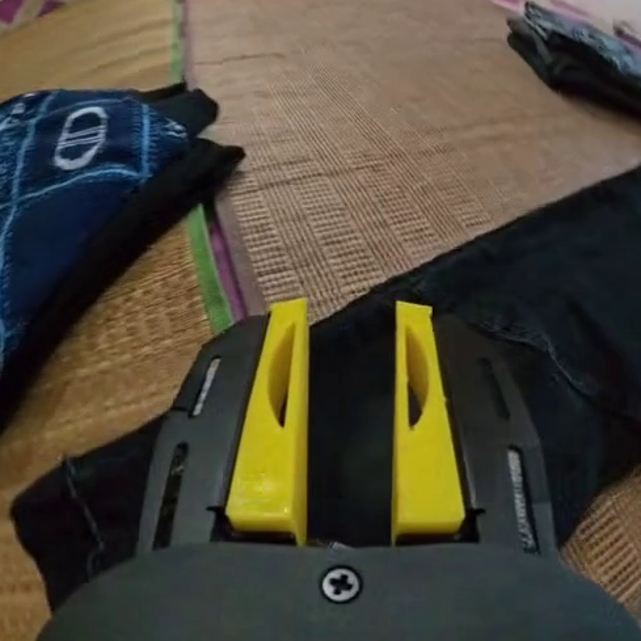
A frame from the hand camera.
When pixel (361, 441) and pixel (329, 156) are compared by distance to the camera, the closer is pixel (361, 441).
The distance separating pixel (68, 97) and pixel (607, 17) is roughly 200.2 cm.
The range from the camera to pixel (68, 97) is 32.4 cm.
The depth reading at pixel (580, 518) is 20.3 cm.
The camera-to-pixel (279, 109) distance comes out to 45.5 cm.
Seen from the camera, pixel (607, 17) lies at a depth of 96.6 cm.
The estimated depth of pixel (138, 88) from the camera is 50.7 cm.
